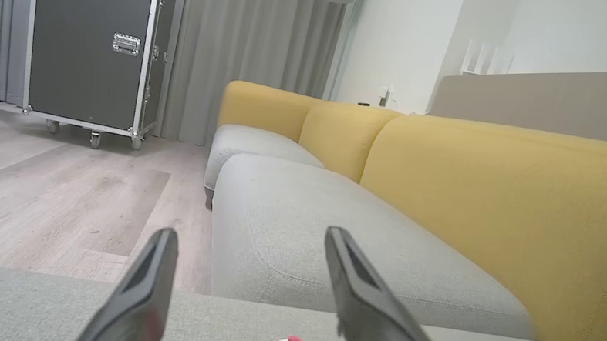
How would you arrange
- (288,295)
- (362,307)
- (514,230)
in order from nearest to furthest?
(362,307)
(288,295)
(514,230)

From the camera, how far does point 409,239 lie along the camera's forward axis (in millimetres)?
862

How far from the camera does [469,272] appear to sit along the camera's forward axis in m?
0.787

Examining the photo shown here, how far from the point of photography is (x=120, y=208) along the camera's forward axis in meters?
1.492

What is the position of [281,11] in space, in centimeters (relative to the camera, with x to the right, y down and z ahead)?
(-20.9, -143.7, 355.7)

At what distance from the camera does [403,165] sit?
4.718 ft

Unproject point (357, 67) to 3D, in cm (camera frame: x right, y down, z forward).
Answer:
(39.9, -78.8, 307.9)

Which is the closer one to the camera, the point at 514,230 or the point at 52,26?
the point at 514,230

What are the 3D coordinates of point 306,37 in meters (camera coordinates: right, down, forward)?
(0.012, -1.229, 3.663)

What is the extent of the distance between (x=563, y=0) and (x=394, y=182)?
106.6cm

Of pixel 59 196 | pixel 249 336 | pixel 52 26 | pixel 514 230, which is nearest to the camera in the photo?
pixel 249 336

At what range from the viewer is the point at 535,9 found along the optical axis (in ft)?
6.135

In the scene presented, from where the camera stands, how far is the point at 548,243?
80.6 cm

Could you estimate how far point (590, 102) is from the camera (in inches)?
46.87

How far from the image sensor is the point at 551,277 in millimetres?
778

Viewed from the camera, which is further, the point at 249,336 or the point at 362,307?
the point at 249,336

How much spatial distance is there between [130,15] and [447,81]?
1810mm

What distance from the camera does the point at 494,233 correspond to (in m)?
0.943

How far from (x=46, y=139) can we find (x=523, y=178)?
2501mm

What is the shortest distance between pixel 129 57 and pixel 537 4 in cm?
213.4

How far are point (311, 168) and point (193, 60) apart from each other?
2.387m

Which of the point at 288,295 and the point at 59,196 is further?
the point at 59,196

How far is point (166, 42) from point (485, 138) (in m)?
2.687
